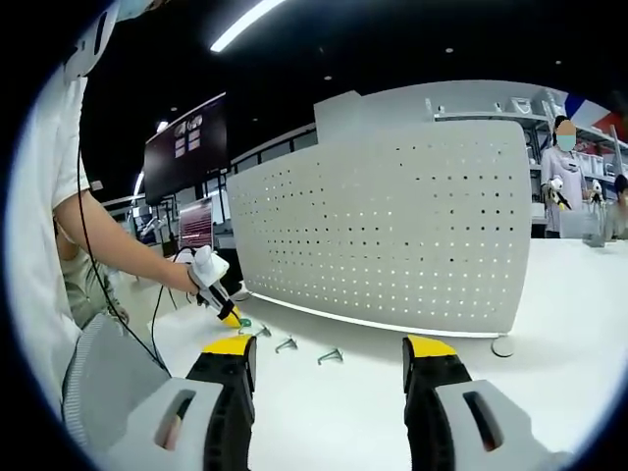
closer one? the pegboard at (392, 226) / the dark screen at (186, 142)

the pegboard

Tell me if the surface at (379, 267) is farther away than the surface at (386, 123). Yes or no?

no

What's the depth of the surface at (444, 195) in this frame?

276 millimetres

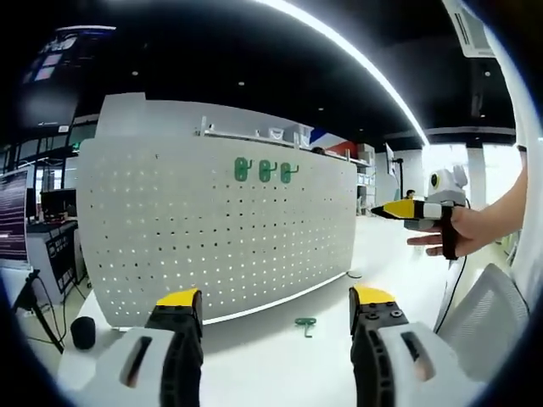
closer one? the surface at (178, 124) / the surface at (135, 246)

the surface at (135, 246)

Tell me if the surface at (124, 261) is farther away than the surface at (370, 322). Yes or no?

yes

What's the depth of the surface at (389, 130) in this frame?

3647 millimetres

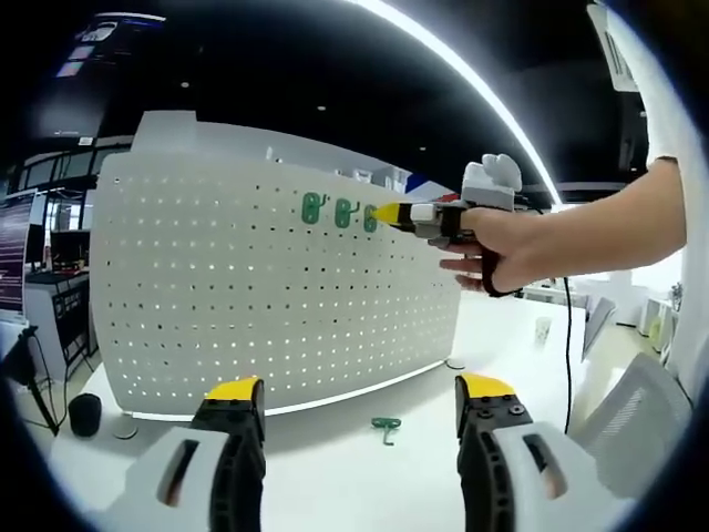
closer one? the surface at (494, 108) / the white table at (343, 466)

the white table at (343, 466)

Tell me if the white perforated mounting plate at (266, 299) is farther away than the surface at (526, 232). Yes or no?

yes

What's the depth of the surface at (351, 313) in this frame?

368 millimetres

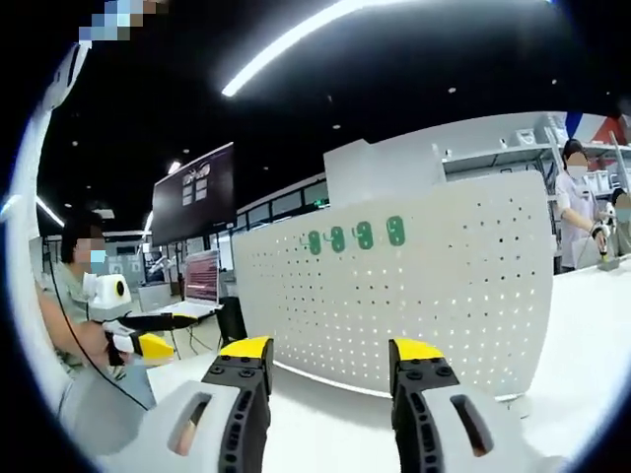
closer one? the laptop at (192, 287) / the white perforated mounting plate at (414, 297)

the white perforated mounting plate

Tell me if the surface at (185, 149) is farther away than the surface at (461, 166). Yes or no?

yes

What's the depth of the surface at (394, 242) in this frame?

301 millimetres

